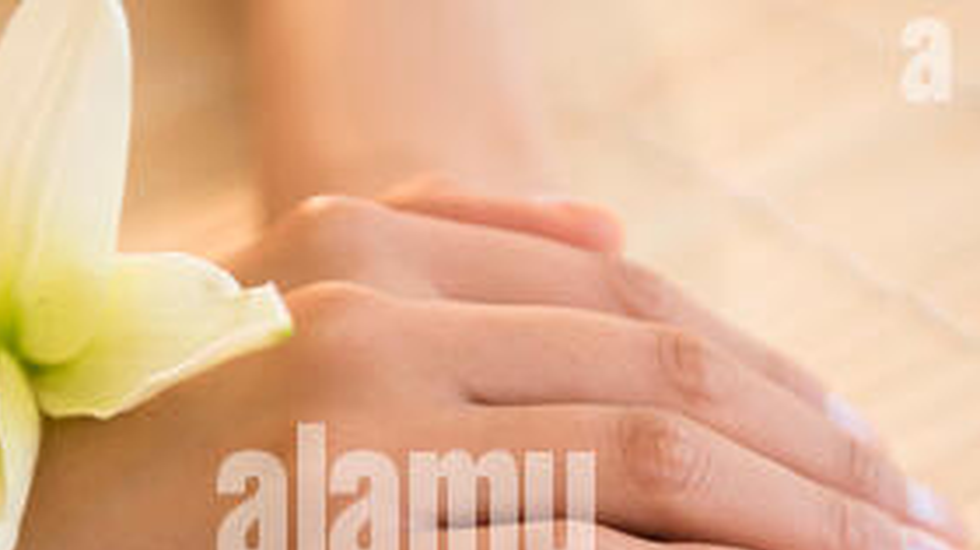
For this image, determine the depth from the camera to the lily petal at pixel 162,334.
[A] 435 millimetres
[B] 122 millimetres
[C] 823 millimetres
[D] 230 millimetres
A
